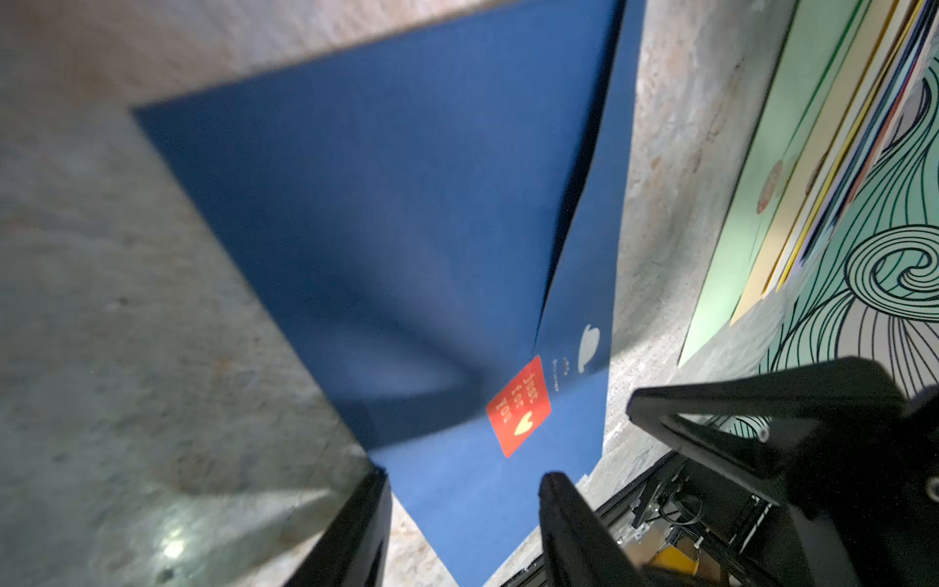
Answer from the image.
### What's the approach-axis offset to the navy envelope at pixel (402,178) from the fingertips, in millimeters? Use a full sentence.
Depth-wise, along the approach, the navy envelope at pixel (402,178) lies in front of the fingers by 8 mm.

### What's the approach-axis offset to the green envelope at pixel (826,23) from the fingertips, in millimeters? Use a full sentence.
Depth-wise, along the approach, the green envelope at pixel (826,23) lies in front of the fingers by 138 mm.

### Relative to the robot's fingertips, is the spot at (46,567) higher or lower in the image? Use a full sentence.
In the image, the spot at (46,567) appears lower than the robot's fingertips.

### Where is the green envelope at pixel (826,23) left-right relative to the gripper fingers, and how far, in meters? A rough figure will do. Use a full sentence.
The arm's lateral step to align the jaws with the green envelope at pixel (826,23) is 0.18 m right.

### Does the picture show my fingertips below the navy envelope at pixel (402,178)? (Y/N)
Y.

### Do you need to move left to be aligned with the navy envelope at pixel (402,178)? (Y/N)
Y

